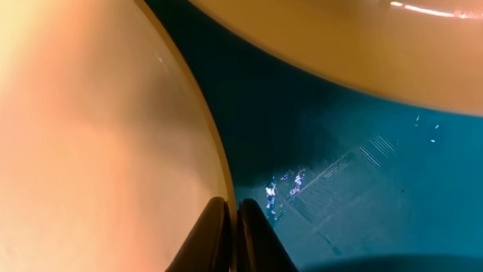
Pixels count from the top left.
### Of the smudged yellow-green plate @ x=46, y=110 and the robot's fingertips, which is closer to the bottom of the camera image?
the robot's fingertips

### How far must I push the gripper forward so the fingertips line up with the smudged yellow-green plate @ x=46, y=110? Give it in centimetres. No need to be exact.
2 cm

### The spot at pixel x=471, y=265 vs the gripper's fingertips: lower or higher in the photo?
lower

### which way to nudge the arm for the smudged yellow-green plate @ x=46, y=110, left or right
left

